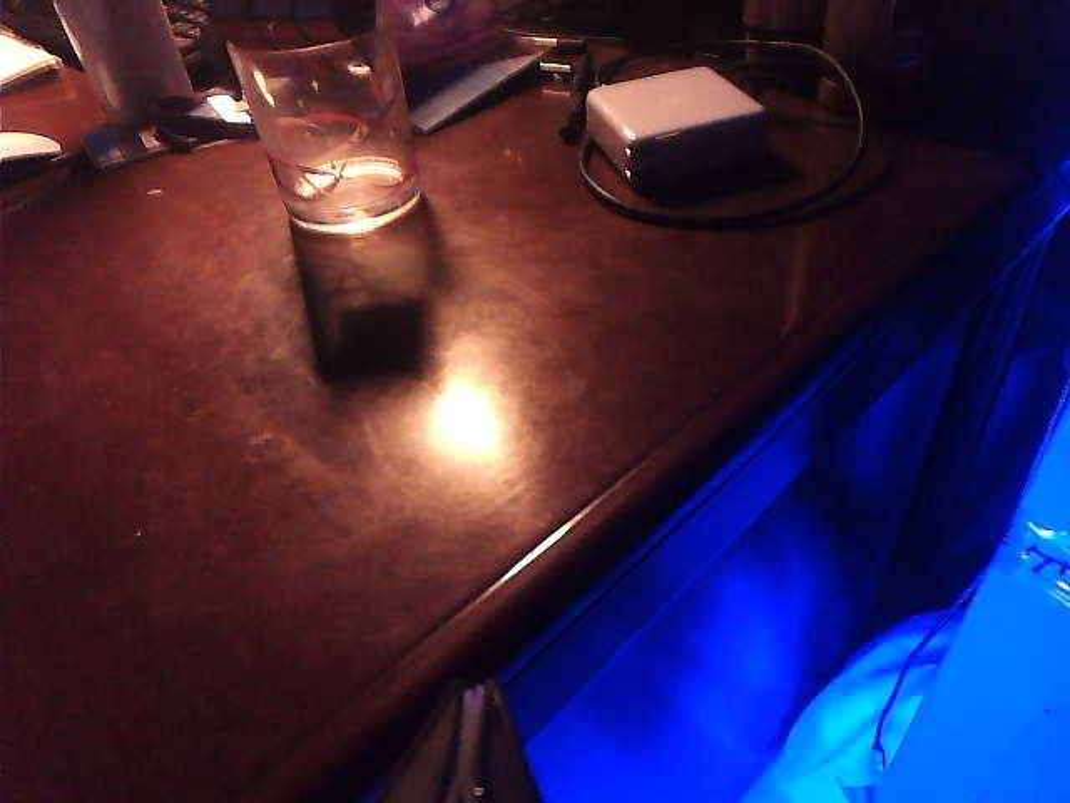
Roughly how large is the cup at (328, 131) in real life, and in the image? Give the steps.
Physical size ≈ 8.8 cm
Edge pixels: (312, 47), (348, 232)
Apparent size = sqrt((348 - 312)^2 + (232 - 47)^2) = 188 px
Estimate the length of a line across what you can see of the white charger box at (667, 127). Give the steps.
Physical size ≈ 9.2 cm
Edge pixels: (596, 142), (765, 108)
Apparent size = sqrt((765 - 596)^2 + (142 - 108)^2) = 172 px
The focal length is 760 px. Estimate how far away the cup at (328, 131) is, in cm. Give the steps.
Distance = focal length * physical size / apparent size = 760 * 8.8 / 188 = 35.6 cm
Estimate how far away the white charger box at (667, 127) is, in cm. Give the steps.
Distance = focal length * physical size / apparent size = 760 * 9.2 / 172 = 40.7 cm
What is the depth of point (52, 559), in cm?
24.0
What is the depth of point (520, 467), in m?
0.25
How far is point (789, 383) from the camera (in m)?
0.28
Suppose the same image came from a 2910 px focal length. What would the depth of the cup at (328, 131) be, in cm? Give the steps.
Distance = focal length * physical size / apparent size = 2910 * 8.8 / 188 = 136.2 cm
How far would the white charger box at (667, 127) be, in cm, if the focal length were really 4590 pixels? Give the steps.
Distance = focal length * physical size / apparent size = 4590 * 9.2 / 172 = 245.5 cm
